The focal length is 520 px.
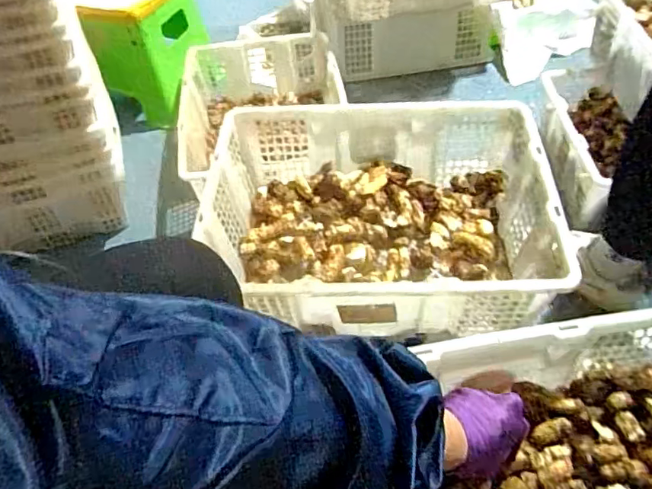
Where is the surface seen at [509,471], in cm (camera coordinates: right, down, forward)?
(20.3, 25.1, 57.3)

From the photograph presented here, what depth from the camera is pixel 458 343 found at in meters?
0.553

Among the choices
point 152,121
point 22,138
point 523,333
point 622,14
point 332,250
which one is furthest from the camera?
point 152,121

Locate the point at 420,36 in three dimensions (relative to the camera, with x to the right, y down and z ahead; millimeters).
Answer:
(249, -551, 1365)

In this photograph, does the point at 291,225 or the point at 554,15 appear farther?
the point at 554,15

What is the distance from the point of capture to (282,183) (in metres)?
0.915

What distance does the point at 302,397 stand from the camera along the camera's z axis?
313 millimetres

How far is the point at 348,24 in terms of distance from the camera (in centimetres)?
134.5

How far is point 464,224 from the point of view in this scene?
821mm

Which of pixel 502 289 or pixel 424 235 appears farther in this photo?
pixel 424 235

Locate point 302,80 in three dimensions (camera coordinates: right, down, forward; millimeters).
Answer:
(-66, -451, 1418)

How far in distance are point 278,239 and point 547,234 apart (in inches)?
15.83

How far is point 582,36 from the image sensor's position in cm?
140.0

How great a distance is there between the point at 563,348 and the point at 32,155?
0.887m

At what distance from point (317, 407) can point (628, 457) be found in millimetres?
429

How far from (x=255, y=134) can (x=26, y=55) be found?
361mm

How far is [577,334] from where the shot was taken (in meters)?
0.556

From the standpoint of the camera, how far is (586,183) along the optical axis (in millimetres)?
1002

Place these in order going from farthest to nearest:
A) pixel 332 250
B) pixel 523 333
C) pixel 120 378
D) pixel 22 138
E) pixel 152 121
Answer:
pixel 152 121, pixel 22 138, pixel 332 250, pixel 523 333, pixel 120 378

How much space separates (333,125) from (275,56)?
1.941 feet

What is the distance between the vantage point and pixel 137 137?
51.73 inches

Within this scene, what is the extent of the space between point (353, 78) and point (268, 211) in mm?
730

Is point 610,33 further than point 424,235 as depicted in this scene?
Yes
